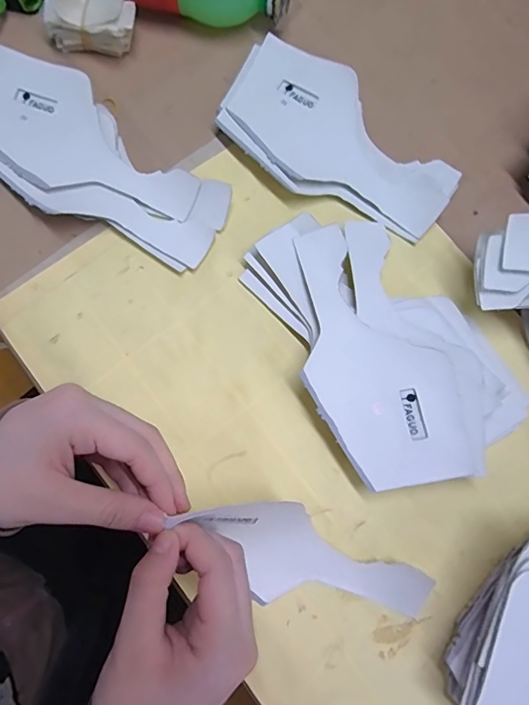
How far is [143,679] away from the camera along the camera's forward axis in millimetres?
205

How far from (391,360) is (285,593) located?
173mm

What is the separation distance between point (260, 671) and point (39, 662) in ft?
0.631

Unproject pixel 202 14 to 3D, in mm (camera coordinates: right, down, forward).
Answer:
(-51, -278, 368)

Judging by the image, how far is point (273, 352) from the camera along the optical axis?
33.0 cm

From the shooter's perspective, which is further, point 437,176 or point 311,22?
point 311,22

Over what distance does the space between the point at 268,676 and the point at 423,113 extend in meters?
0.443

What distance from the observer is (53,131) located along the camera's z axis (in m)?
0.352

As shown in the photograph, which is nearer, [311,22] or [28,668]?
[28,668]

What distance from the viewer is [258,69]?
0.362 meters

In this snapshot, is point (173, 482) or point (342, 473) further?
point (342, 473)

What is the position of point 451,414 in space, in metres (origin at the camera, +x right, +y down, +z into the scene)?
(0.126, 0.041, 0.300)

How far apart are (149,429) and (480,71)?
402 millimetres

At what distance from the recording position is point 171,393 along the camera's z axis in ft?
1.077

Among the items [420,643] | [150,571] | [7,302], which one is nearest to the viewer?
[150,571]

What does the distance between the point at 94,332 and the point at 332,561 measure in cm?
23.6

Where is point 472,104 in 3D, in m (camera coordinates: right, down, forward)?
(0.176, -0.210, 0.379)

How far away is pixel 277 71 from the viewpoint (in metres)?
0.361

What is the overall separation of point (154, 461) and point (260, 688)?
0.177m

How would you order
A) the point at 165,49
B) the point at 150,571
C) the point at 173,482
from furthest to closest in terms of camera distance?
the point at 165,49 → the point at 173,482 → the point at 150,571

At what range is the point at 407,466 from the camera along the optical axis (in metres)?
0.300

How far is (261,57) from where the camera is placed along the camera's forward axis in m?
0.364

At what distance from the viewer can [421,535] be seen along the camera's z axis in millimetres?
313
